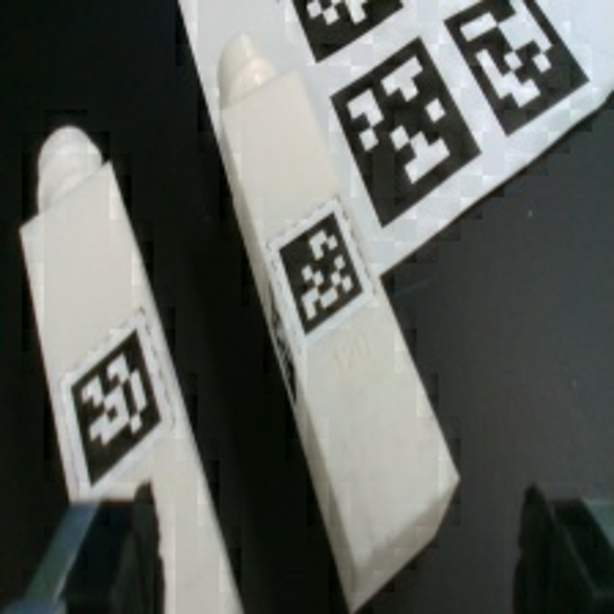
Depth of the spot at [212, 407] from the viewer?
A: 7.1 cm
B: 3.4 cm
C: 15.2 cm
D: 32.4 cm
Answer:
C
Which has the larger depth value, the spot at [289, 141] or the spot at [297, 338]?
A: the spot at [289, 141]
B: the spot at [297, 338]
Answer:
A
Which one is closer to the lens, the spot at [149, 261] or the spot at [376, 78], in this image?
A: the spot at [149, 261]
B: the spot at [376, 78]
Answer:
A
the spot at [193, 39] further than 10 cm from cam
A: Yes
B: No
Answer:
A
Can you tell how far the spot at [294, 261] is from the camera?
A: 8.2 cm
B: 13.5 cm
Answer:
B
Checking: how far is the spot at [297, 338] from the spot at [193, 39]?
A: 12.9 cm
B: 1.4 cm
C: 2.9 cm
D: 6.1 cm
Answer:
A
